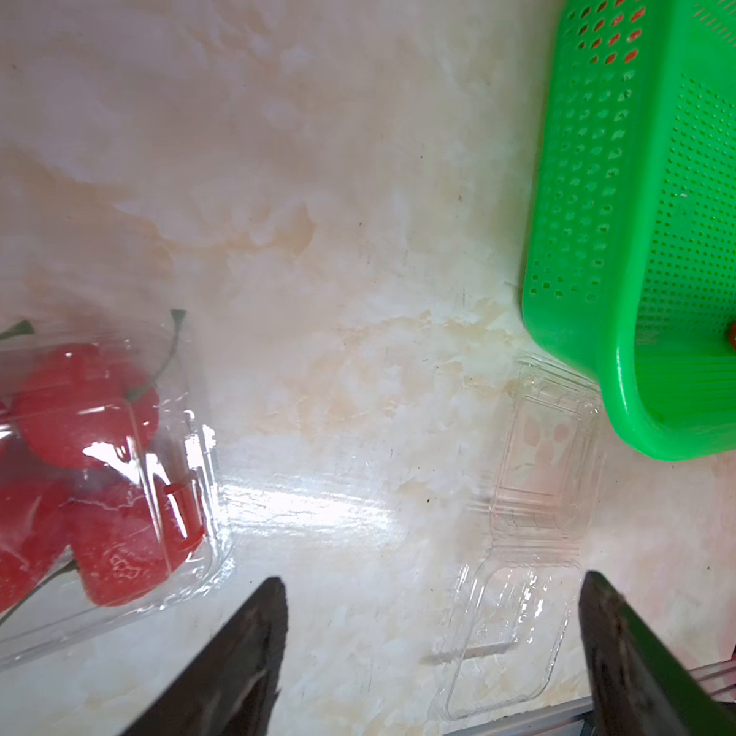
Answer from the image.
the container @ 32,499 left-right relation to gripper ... left
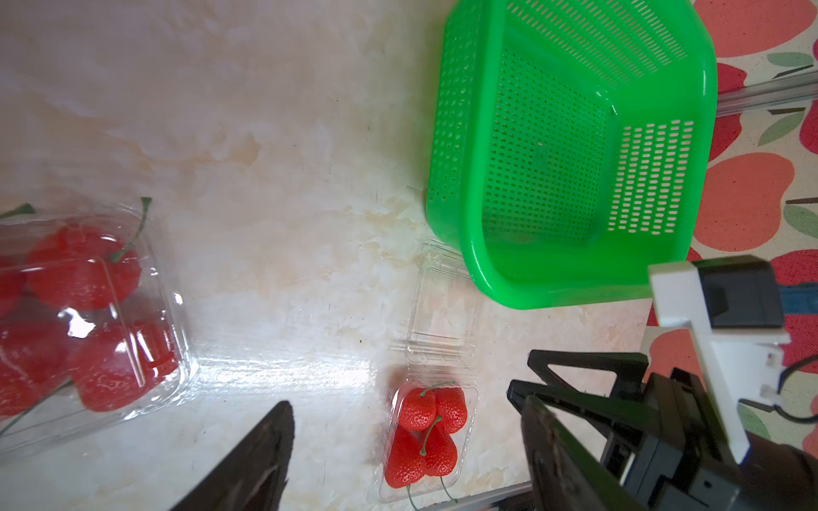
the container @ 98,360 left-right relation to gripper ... left
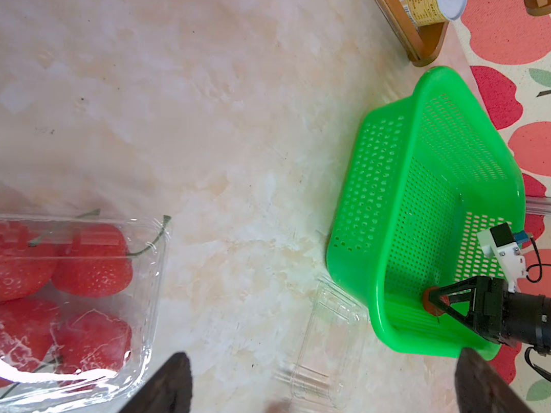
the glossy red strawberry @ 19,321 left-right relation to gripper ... left
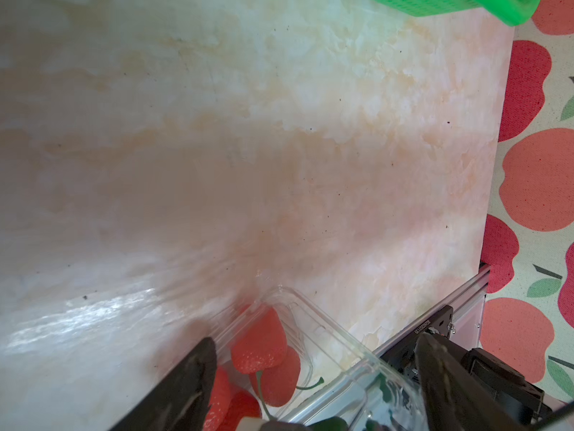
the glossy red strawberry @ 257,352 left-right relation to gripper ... left
